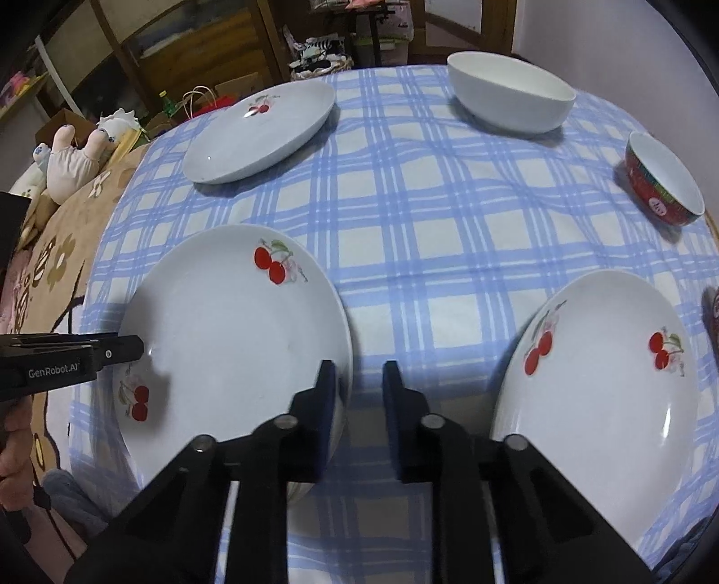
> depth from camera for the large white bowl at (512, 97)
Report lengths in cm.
15.6
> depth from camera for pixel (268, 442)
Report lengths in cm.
6.8
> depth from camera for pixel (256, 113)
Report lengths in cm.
28.9
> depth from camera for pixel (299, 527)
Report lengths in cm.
11.5
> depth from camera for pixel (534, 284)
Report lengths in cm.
14.9
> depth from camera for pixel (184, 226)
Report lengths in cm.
21.8
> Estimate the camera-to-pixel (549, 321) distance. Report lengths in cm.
12.4
